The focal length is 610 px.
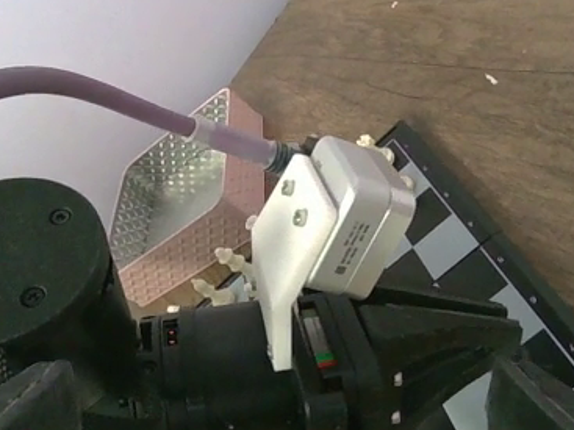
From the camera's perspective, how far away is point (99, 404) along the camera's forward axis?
0.663 ft

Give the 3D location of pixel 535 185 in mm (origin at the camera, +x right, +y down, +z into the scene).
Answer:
(147, -18, 363)

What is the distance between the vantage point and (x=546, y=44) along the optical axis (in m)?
0.415

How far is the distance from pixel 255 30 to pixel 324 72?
0.256 m

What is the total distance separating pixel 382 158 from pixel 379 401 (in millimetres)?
81

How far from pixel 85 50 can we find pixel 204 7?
0.165 metres

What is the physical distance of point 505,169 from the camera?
15.13 inches

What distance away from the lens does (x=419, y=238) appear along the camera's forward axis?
0.381 meters

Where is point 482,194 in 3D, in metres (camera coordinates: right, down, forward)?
(0.123, -0.013, 0.387)

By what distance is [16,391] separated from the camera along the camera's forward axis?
0.279 feet

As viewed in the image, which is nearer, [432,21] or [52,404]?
[52,404]

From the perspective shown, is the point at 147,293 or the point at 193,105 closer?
the point at 147,293

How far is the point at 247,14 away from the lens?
808 millimetres

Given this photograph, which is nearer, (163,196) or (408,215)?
(408,215)

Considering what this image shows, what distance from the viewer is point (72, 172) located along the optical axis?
740mm

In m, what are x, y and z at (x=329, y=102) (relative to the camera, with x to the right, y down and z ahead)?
(0.039, -0.106, 0.566)

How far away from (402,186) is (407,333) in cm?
6.0

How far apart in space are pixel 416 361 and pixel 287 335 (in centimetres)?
6.4

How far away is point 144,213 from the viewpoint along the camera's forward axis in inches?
26.87

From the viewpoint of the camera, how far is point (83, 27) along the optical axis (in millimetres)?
703

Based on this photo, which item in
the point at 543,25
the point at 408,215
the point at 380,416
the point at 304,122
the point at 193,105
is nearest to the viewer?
the point at 408,215

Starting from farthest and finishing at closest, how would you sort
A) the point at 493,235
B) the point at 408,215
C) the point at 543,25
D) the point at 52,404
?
the point at 543,25
the point at 493,235
the point at 408,215
the point at 52,404

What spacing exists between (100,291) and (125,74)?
628 millimetres
